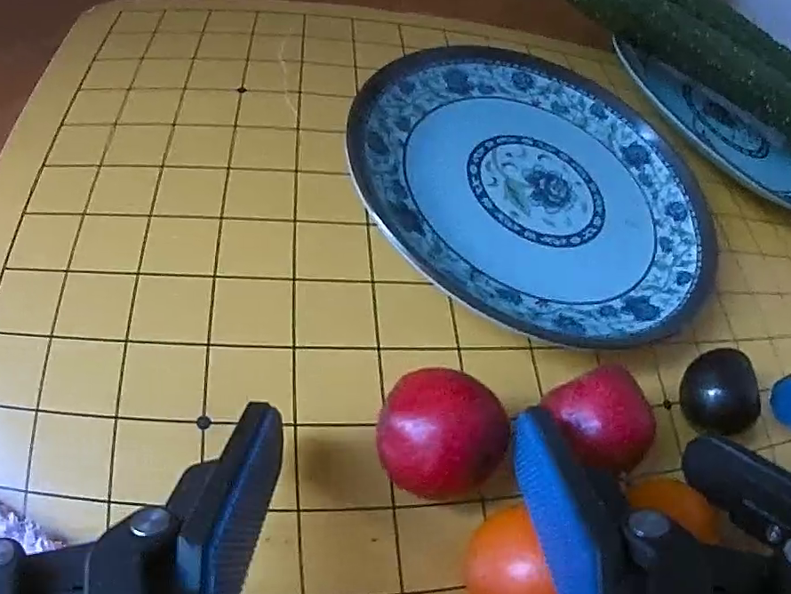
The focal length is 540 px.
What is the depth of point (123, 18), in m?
0.222
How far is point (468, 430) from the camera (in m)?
0.113
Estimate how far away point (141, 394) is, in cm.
12.9
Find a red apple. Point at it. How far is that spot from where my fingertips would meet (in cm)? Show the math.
Where the fingertips would meet: at (392, 416), depth ≈ 13.1 cm
Red apple: at (443, 429), depth ≈ 11.2 cm
Ahead = object depth - fingertip depth = 11.2 - 13.1 = -1.9 cm
Right of the fingertips ≈ 1.1 cm
Down from the fingertips ≈ -0.2 cm
Distance = sqrt(ahead^2 + right^2 + down^2) = sqrt((-1.9)^2 + 1.1^2 + (-0.2)^2) = 2.2 cm
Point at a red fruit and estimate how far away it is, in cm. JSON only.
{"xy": [602, 409], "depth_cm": 12.2}
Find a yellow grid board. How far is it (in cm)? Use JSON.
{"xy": [172, 252], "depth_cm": 15.5}
